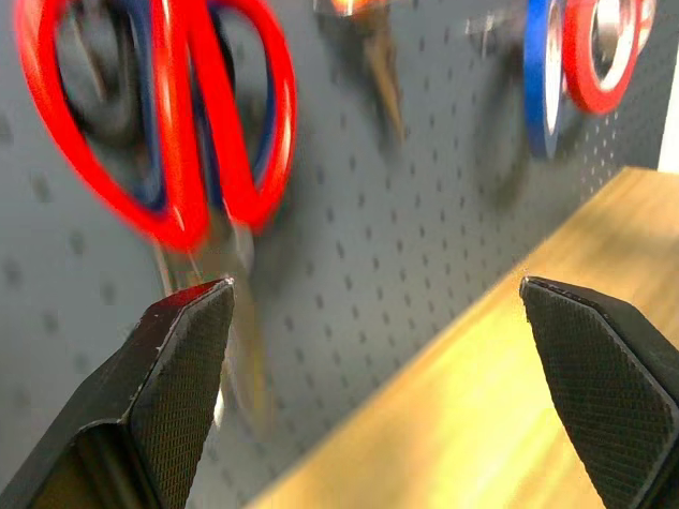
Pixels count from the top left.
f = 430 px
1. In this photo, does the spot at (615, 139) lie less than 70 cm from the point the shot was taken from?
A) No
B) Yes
B
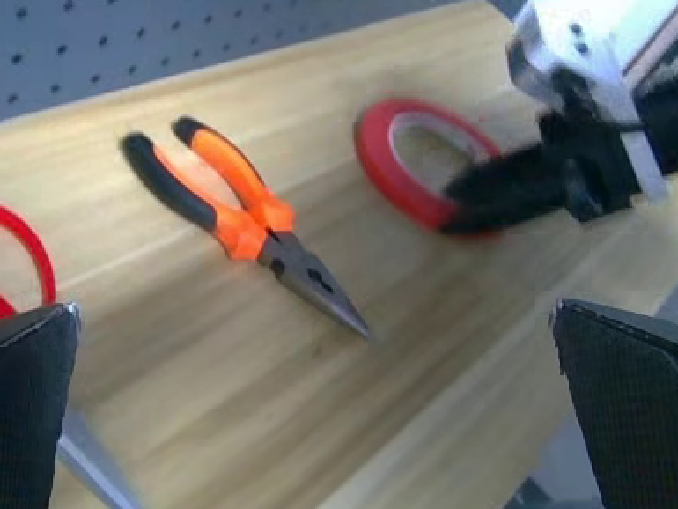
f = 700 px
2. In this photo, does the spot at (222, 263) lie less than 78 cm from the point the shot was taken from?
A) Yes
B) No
A
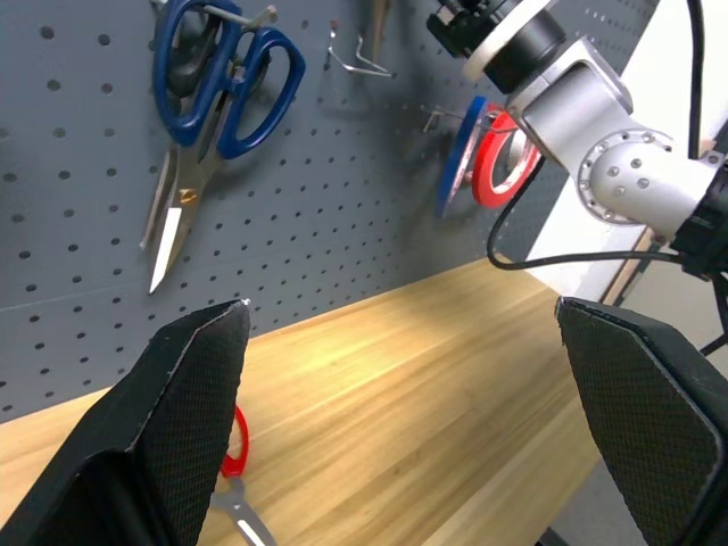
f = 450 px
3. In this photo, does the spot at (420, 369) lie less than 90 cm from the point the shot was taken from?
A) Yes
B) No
A
